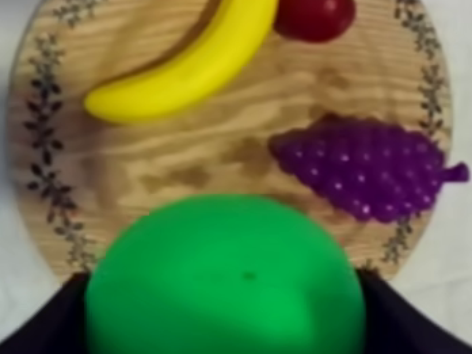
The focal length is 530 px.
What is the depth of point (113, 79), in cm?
32.7
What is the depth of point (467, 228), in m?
0.43
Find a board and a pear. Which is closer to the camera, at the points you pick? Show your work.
Board: at (164, 164), depth ≈ 35.3 cm
Pear: at (227, 309), depth ≈ 10.6 cm
Compare the depths: 10.6 < 35.3
Answer: pear
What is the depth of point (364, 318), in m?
0.12
